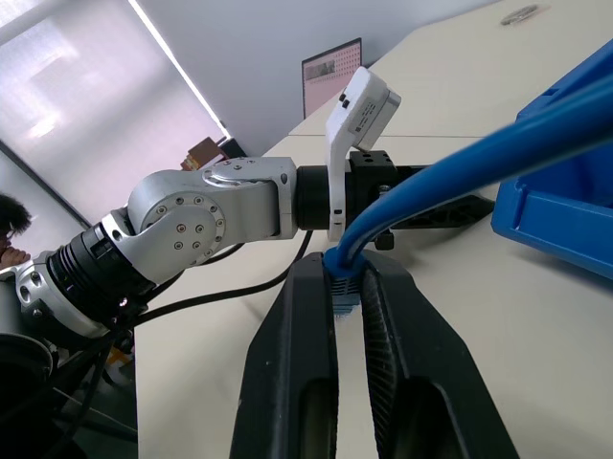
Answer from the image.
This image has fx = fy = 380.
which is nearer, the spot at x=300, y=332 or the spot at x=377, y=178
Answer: the spot at x=300, y=332
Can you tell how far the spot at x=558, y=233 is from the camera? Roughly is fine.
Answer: 0.17 metres
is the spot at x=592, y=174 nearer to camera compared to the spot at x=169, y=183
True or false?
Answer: true
